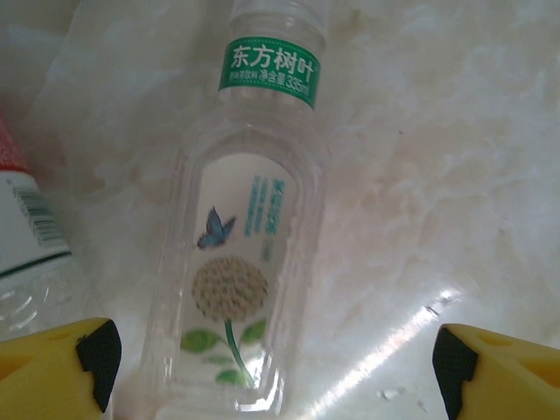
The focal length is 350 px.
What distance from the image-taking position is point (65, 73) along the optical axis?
164mm

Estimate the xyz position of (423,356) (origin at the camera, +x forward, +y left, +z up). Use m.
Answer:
(0.180, -0.078, -0.076)

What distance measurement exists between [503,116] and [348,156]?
0.09 metres

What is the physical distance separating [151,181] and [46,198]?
0.05 meters

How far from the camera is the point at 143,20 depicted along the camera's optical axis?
166 mm

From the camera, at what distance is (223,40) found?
0.17 m

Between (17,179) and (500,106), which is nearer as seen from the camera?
(17,179)

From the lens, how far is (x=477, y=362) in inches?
2.98

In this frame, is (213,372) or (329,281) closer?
(213,372)

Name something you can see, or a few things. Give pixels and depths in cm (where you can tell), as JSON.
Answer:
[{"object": "clear bottle", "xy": [241, 262]}, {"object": "table", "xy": [455, 175], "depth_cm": 17.9}, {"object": "butterfly", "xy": [216, 229], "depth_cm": 11.2}]

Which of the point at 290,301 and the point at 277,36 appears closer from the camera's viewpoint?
the point at 277,36

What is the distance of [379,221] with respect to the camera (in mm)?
177

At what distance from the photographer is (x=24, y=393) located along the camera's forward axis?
61 mm

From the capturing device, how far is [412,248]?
7.01 inches

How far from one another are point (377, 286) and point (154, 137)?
13.5cm

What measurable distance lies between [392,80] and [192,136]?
0.346 ft

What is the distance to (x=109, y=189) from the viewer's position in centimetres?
16.7

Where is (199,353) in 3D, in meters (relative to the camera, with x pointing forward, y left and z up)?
(0.112, 0.024, -0.046)
